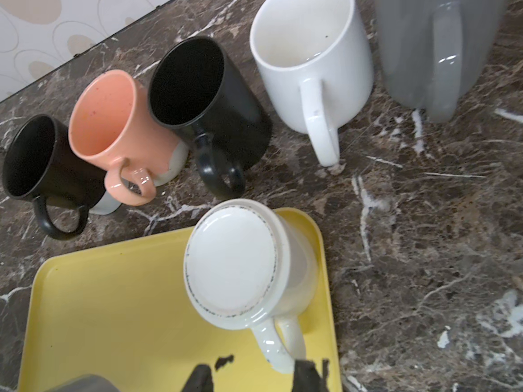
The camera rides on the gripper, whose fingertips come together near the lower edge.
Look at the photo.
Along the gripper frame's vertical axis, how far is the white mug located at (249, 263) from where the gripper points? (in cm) The TCP, moving up or down in the gripper's own frame to center on the white mug located at (249, 263), needs to go 2.9 cm down.
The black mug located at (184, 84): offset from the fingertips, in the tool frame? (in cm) Shift 6.2 cm left, 5.7 cm up and 24.3 cm forward.
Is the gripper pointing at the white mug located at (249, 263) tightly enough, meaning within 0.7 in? nope
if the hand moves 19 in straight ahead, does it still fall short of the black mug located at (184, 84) nope
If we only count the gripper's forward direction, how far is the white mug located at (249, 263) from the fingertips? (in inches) Approx. 3.7 in.
